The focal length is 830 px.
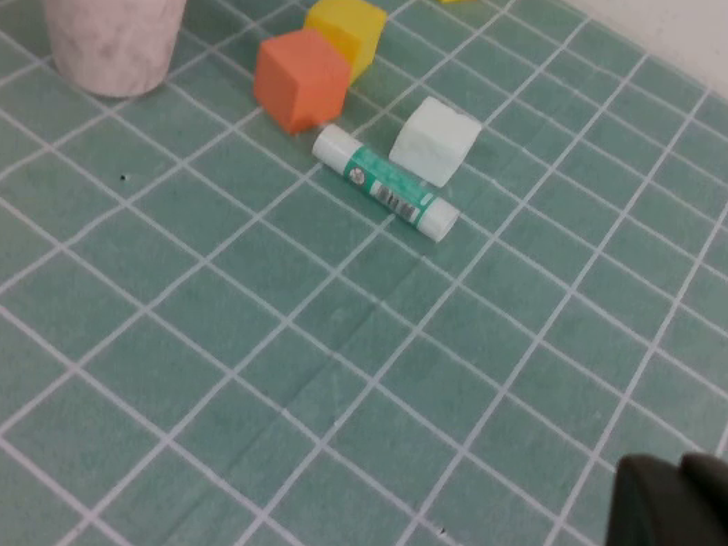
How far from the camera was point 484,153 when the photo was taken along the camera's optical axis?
0.499 meters

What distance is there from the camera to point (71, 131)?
16.41 inches

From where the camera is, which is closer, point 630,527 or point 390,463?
point 630,527

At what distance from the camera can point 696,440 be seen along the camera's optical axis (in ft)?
1.349

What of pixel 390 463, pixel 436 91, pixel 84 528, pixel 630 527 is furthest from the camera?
pixel 436 91

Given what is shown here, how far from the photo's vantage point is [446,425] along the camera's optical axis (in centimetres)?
37.4

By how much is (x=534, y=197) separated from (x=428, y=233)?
0.282 ft

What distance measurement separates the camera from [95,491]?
31.3 cm

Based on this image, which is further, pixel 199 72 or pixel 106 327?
pixel 199 72

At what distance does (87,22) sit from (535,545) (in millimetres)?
311

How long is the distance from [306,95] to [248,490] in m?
0.216

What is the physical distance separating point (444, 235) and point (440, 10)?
0.208 metres

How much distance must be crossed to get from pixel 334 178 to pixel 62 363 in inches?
7.00

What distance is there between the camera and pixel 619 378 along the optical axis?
421mm

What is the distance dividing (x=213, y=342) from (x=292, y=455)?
63 mm

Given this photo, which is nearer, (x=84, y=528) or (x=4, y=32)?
(x=84, y=528)

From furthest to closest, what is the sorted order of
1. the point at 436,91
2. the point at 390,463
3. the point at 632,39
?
the point at 632,39 > the point at 436,91 > the point at 390,463

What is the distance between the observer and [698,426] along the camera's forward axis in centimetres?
41.7

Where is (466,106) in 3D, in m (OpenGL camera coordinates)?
(0.064, 0.103, -0.523)

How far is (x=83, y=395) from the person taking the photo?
335mm

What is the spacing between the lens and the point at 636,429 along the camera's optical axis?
1.327 ft

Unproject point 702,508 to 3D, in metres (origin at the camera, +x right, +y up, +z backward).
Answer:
(0.038, -0.027, -0.096)

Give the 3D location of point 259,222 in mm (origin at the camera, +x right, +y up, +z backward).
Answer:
(-52, 25, -416)
